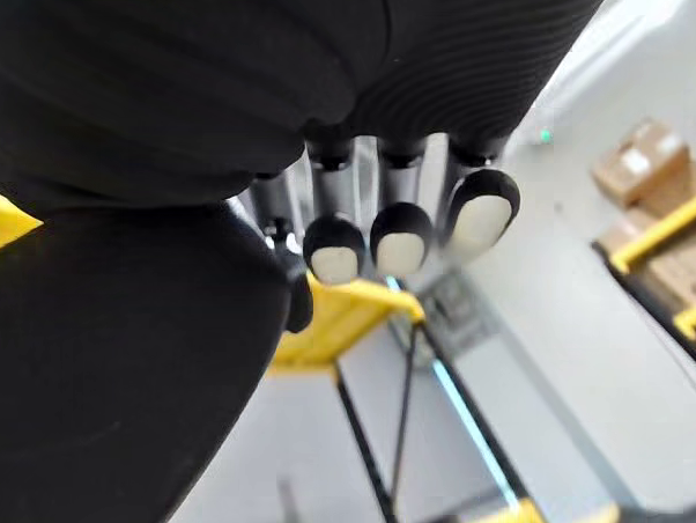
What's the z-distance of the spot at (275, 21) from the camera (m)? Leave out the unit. 0.05
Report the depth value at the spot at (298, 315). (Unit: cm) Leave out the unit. 13
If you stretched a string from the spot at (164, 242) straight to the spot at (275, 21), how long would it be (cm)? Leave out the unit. 5
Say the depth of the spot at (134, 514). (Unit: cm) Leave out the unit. 6
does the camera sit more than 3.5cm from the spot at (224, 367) Yes
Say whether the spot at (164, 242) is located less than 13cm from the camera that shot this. Yes
